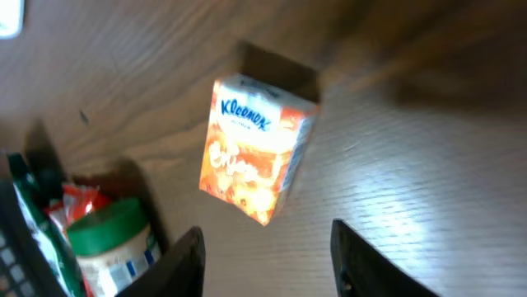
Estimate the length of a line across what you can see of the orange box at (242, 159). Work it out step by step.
Real size ≈ 7.1 cm
Endpoints: (227, 202), (270, 85)
Size in the image = √((270 − 227)² + (202 − 85)²) = 125 px
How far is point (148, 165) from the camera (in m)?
0.245
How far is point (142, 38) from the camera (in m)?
0.196
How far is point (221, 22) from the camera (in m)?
0.157
